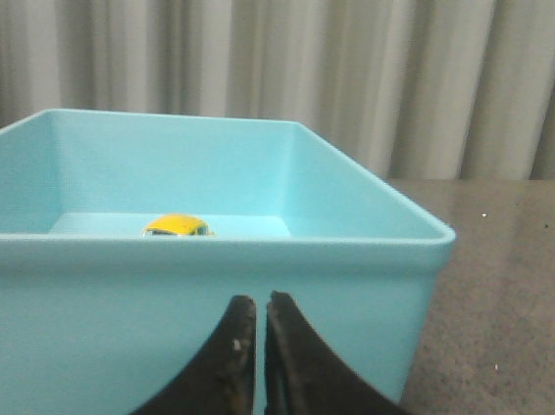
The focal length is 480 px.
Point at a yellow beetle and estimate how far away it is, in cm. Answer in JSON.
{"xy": [177, 228], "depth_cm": 34.9}
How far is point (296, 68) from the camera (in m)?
0.65
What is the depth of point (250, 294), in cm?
19.0
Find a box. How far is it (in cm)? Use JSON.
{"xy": [191, 334], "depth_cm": 19.3}
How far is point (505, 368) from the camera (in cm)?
29.2
